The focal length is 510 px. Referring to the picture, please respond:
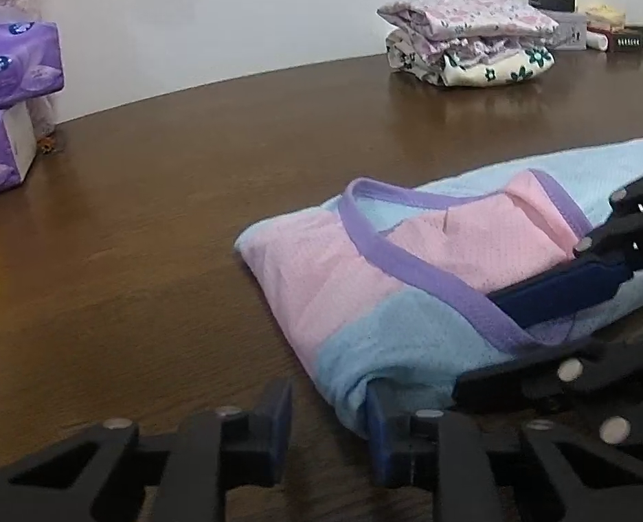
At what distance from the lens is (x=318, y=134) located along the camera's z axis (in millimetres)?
427

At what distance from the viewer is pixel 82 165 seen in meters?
0.430

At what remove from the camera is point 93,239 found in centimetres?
30.9

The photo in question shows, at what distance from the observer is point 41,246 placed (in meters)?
0.309

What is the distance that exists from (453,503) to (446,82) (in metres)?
0.508

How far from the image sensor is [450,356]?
0.167m

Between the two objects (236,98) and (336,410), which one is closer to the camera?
(336,410)

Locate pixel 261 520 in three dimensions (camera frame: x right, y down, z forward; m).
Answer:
(-0.019, 0.082, 0.145)

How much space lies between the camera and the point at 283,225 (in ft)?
0.832

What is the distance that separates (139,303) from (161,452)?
0.166m

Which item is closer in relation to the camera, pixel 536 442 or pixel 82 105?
pixel 536 442

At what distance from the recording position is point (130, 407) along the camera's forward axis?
0.189 metres

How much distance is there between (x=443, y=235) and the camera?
23.4cm

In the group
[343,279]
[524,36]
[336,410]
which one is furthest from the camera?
[524,36]

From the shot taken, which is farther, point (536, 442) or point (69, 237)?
point (69, 237)

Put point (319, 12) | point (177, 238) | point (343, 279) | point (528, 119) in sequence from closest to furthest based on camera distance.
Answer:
1. point (343, 279)
2. point (177, 238)
3. point (528, 119)
4. point (319, 12)

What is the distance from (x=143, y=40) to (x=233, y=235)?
45.1 centimetres

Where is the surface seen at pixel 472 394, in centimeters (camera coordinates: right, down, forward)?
(4.9, 4.3, 15.7)

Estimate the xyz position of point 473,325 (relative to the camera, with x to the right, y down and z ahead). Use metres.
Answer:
(0.054, 0.023, 0.176)

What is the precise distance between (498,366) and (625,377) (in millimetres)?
49

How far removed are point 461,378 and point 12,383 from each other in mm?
196

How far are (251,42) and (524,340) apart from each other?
1.992 ft

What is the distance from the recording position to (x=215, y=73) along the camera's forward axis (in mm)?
657
